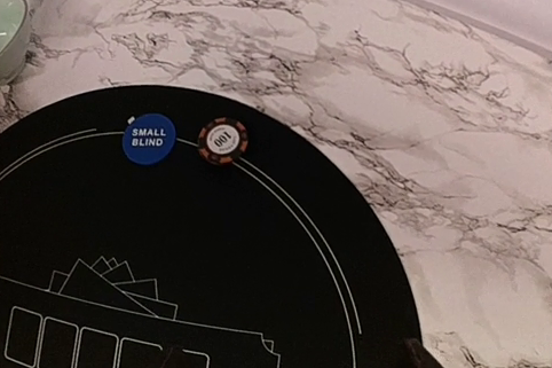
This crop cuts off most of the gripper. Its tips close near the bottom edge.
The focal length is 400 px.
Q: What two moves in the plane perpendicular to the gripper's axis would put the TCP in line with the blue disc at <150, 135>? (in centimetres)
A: 11.7 left; 3.2 down
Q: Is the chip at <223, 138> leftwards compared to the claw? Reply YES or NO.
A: YES
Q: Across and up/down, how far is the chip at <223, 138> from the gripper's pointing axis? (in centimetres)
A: 5.0 left; 3.0 down
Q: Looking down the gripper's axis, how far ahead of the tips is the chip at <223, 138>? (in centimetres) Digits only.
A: 22.9
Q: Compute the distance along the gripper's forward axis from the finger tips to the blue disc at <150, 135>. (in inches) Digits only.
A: 9.5
